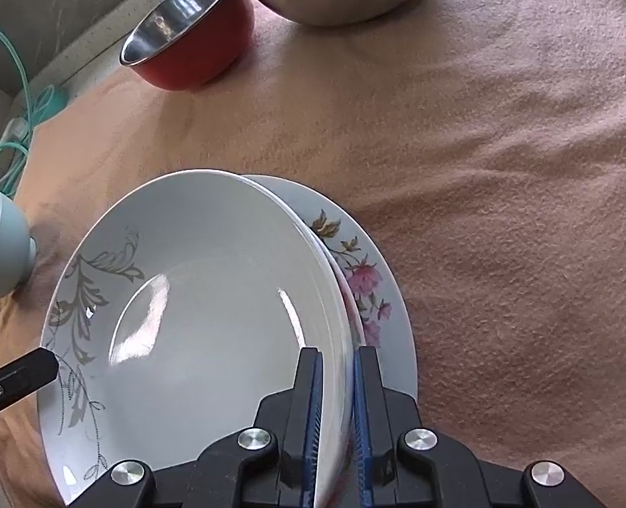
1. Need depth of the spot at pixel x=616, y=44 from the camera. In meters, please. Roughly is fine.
0.16
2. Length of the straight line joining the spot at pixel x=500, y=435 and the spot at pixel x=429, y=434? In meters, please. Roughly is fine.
0.09
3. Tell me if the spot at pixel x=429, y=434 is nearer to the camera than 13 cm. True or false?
True.
